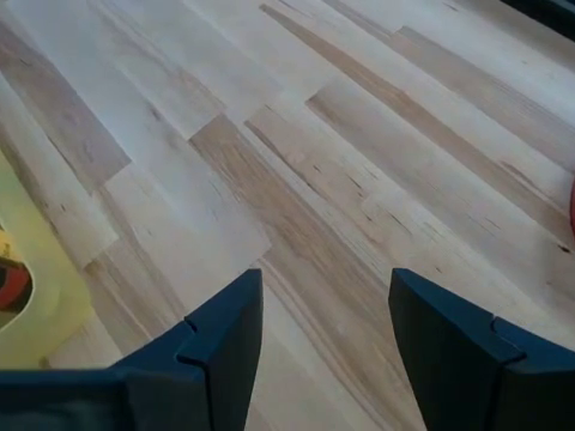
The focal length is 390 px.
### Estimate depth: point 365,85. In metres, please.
0.312

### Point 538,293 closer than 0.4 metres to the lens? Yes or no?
Yes

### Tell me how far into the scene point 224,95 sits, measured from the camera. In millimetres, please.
331

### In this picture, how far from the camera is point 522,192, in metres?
0.261

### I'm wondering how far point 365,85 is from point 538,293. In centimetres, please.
19.5

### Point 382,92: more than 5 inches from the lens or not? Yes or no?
Yes

